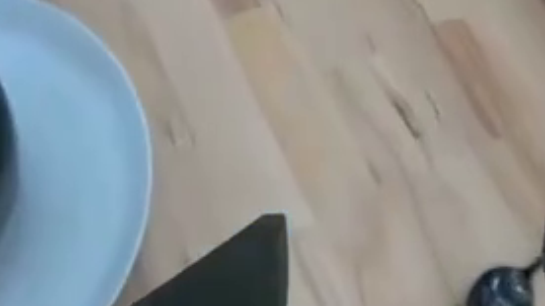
[request] the depth at the spot at <526, 16>? Answer in a sentence.
[reply] In camera coordinates, the spot at <526, 16> has a depth of 42.6 cm.
[request] For this image, determine the depth of the spot at <326, 166>. Answer in a sentence.
[reply] From the lens, the spot at <326, 166> is about 38.0 cm away.
[request] How far is the spot at <97, 20> from where the picture was taken? Answer in a sentence.
[reply] Looking through the camera, the spot at <97, 20> is about 41.8 cm away.
[request] Seen from the camera, which is farther off, the spot at <411, 303> or the spot at <101, 20>? Answer in a sentence.
[reply] Of the spot at <411, 303> and the spot at <101, 20>, the more remote from the camera is the spot at <101, 20>.
